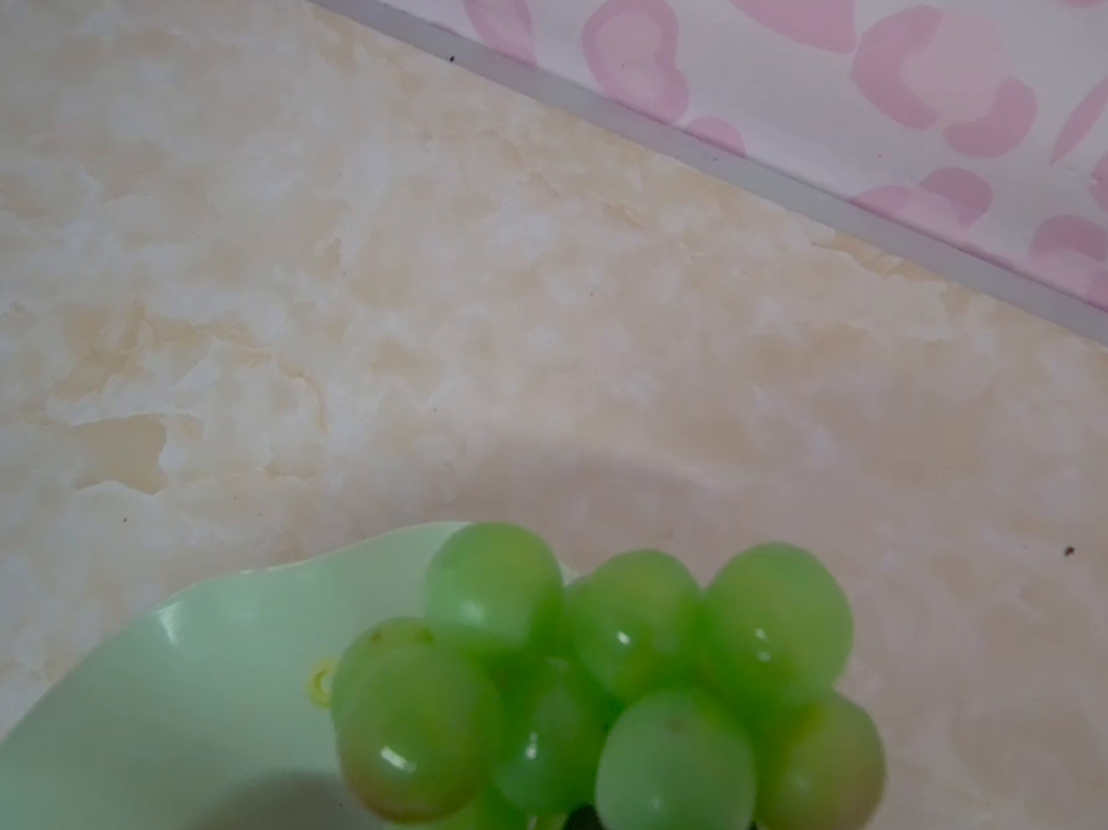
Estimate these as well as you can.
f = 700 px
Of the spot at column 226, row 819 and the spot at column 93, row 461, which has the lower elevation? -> The spot at column 93, row 461 is lower.
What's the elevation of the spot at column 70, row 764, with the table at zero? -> Its height is 2.3 inches.
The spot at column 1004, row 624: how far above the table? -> Its height is 0.0 inches.
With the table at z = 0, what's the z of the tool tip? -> I'd estimate 5.3 inches.
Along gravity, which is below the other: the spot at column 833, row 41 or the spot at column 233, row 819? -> The spot at column 233, row 819 is lower.
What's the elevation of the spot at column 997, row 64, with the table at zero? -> It's 2.5 inches up.
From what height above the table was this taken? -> It's 9.5 inches up.
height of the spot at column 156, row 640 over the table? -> Its height is 2.3 inches.
